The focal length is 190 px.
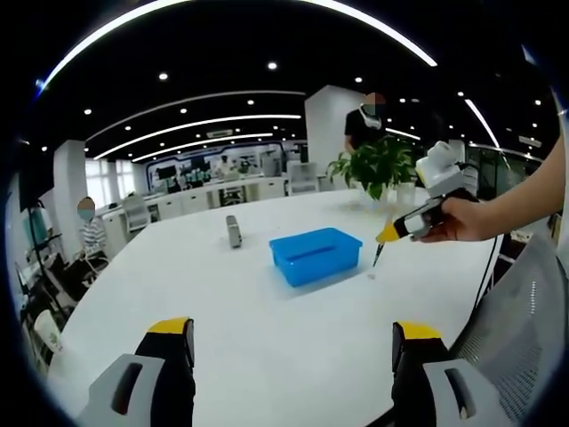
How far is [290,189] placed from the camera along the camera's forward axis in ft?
9.821

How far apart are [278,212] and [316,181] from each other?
240.7cm

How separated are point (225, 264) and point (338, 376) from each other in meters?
0.354

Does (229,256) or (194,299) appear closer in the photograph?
(194,299)

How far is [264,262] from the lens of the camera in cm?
42.9

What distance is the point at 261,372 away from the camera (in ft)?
0.576

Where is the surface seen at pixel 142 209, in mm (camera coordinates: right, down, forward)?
(-2256, -335, 2089)

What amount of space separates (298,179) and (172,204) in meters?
2.011

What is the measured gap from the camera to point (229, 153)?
4.839 metres

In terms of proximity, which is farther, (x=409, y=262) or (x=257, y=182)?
(x=257, y=182)

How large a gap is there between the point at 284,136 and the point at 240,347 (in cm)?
563.3

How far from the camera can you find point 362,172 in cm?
72.6

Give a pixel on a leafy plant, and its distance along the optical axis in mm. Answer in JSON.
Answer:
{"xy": [378, 164], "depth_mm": 640}

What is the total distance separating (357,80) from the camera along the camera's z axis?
2.419 metres

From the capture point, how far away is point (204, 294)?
12.70 inches

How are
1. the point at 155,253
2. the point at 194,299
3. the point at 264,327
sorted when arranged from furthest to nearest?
the point at 155,253 > the point at 194,299 > the point at 264,327

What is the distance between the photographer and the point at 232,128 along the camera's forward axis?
4.564m

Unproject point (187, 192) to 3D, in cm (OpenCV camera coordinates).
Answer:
(-160.4, -58.7, 241.6)
